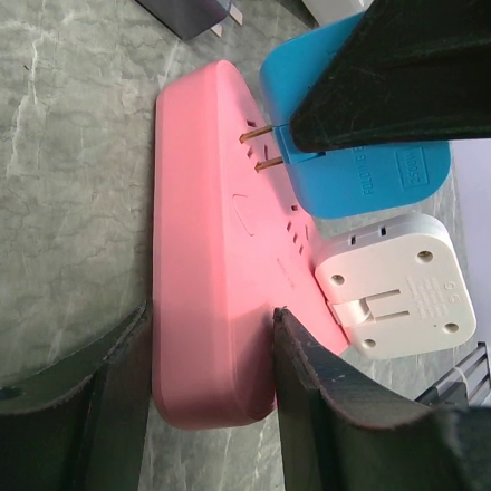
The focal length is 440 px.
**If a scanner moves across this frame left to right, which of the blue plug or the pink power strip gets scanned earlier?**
The pink power strip.

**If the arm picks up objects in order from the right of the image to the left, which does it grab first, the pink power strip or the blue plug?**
The blue plug.

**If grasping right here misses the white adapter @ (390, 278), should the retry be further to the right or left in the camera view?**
Right.

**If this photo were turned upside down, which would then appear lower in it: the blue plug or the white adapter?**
The blue plug.

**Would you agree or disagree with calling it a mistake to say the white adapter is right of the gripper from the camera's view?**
Disagree.

